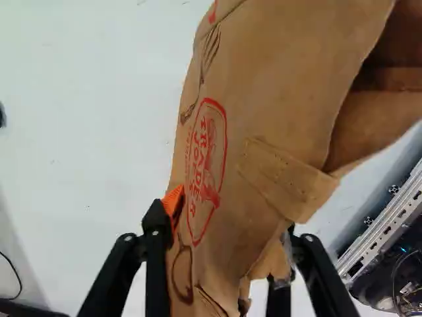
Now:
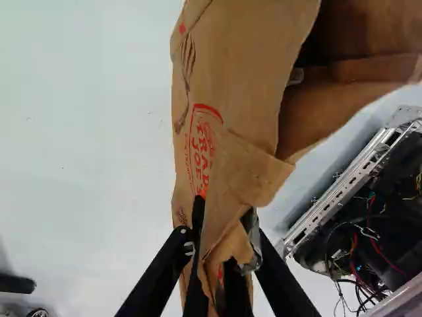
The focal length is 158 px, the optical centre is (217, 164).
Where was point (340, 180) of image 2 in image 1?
[402, 195]
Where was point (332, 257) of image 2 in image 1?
[401, 292]
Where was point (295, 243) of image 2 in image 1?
[350, 275]
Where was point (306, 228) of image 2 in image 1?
[363, 256]
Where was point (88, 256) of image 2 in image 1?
hidden
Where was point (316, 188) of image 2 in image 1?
[368, 205]
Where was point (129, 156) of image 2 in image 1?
[151, 190]
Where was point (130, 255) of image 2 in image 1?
hidden
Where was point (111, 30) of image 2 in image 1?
[123, 66]
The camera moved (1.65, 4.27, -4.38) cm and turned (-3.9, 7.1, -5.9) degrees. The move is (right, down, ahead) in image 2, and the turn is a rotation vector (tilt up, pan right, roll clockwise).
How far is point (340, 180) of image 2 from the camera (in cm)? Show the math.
In image 1: (402, 195)
Lens distortion: too large to triangulate
Depth ~ 44.5 cm
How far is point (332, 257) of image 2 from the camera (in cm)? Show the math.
In image 1: (401, 292)
Lens distortion: too large to triangulate
Depth ~ 44.7 cm
